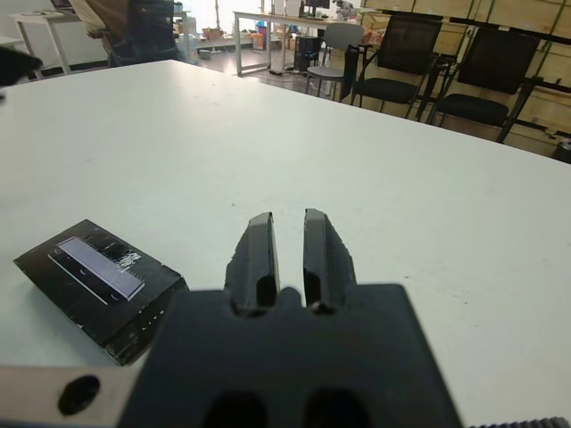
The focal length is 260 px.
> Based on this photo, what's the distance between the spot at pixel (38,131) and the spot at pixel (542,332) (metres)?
0.634 metres
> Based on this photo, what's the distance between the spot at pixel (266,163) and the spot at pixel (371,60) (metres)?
2.370 metres
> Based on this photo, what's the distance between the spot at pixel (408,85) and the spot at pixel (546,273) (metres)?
2.242 metres
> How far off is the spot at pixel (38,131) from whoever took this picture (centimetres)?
38.2 centimetres
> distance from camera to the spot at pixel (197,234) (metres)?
0.241 metres
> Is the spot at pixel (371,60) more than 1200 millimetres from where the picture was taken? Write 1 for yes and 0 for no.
1
